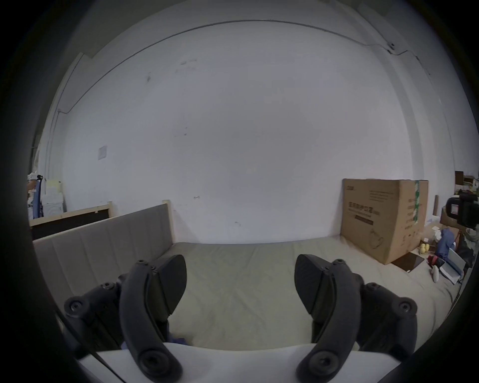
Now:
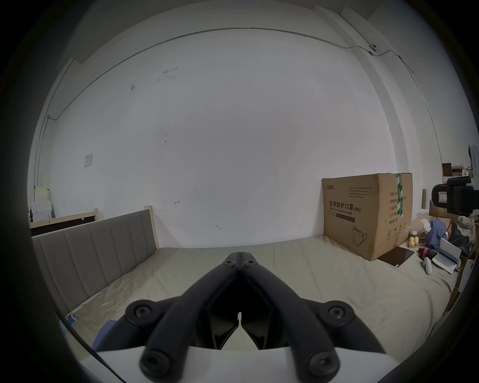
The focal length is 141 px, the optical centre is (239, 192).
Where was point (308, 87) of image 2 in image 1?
[330, 85]
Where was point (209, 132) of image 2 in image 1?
[231, 126]
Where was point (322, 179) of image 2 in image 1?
[343, 180]
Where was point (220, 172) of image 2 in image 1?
[242, 168]
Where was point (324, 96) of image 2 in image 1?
[345, 95]
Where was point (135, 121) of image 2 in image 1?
[152, 114]
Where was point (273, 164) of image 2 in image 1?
[296, 162]
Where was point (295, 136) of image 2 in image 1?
[317, 134]
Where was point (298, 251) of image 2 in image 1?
[317, 251]
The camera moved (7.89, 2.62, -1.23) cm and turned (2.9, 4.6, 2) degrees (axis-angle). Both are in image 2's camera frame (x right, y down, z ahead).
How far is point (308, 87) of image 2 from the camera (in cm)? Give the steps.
In image 1: (330, 85)
Lens distortion: too large to triangulate
Depth ≈ 106.4 cm
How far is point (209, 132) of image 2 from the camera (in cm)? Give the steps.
In image 1: (231, 126)
Lens distortion: small
With the camera's turn undone = (231, 126) rotated by (-2.9, -4.6, -2) degrees = (218, 135)
Disparity in x = 218 − 209 = 9 px, too small to triangulate
Depth ≈ 108.1 cm
